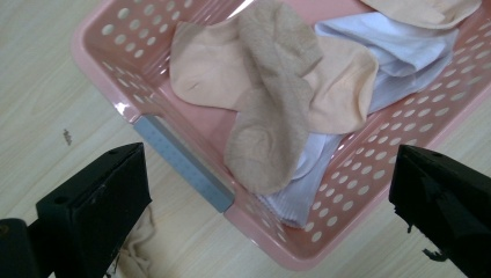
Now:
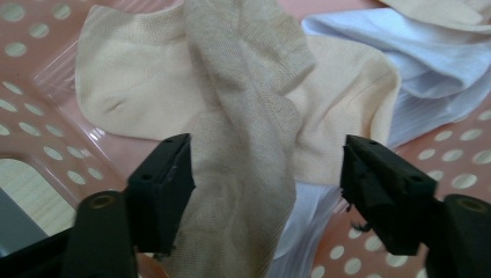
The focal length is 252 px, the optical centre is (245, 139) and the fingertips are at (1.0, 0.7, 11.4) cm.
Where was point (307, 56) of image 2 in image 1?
[317, 51]
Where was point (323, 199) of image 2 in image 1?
[328, 143]
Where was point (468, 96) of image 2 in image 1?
[428, 74]
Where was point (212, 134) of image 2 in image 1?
[258, 103]
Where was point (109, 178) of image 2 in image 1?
[193, 131]
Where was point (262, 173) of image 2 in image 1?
[290, 123]
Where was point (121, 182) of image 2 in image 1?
[199, 134]
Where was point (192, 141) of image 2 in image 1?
[246, 107]
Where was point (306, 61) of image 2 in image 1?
[316, 55]
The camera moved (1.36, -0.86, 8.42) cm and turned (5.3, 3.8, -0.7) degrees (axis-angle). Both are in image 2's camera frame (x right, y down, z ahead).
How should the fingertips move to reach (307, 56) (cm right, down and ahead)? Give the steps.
Same point in image 1: (317, 51)
Lens distortion: small
Without the rotation = (317, 51) rotated by (-5.3, -3.8, 0.7) degrees = (298, 78)
Parallax in y = 78 - 56 = 22 px
Pixels from centre = 78 - 139 = -61 px
Depth = (focal length * move down - pixels from centre * move ahead) / parallax = (252 * (-0.86) - (-61) * 8.42) / 22 = (-216.72 - (-513.62)) / 22 = 296.9 / 22 = 13.5 cm
Right of the camera = (x - centre x) * depth / focal length = (307 - 245) * 13.5 / 252 = 3.3 cm
Down from the camera = (y - centre y) * depth / focal length = (56 - 139) * 13.5 / 252 = -4.4 cm
From the fingertips = (right, down, depth) - fingertips = (3.3, -4.4, 13.5) - (1.0, 0.7, 11.4) = (2.3, -5.1, 2.1) cm
Between the fingers? no
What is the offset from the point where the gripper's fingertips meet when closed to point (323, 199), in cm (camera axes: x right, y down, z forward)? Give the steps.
Same point in image 1: (328, 143)
Lens distortion: small
Without the rotation = (328, 143) rotated by (-5.3, -3.8, 0.7) degrees = (310, 167)
Parallax in y = 167 - 199 = -32 px
Pixels from centre = 167 - 139 = 28 px
Depth = (focal length * move down - pixels from centre * move ahead) / parallax = (252 * (-0.86) - 28 * 8.42) / (-32) = (-216.72 - 235.76) / (-32) = -452.48 / (-32) = 14.1 cm
Right of the camera = (x - centre x) * depth / focal length = (323 - 245) * 14.1 / 252 = 4.4 cm
Down from the camera = (y - centre y) * depth / focal length = (199 - 139) * 14.1 / 252 = 3.4 cm
From the fingertips = (right, down, depth) - fingertips = (4.4, 3.4, 14.1) - (1.0, 0.7, 11.4) = (3.4, 2.7, 2.7) cm
Between the fingers? no
